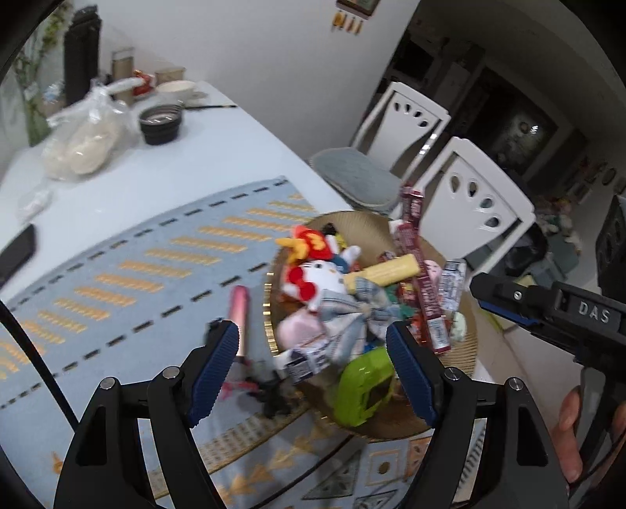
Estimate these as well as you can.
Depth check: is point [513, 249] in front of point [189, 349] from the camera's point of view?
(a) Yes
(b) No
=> (b)
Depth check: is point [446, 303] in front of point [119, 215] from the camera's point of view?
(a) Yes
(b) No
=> (a)
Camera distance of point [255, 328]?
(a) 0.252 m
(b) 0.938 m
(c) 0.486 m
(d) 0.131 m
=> (a)
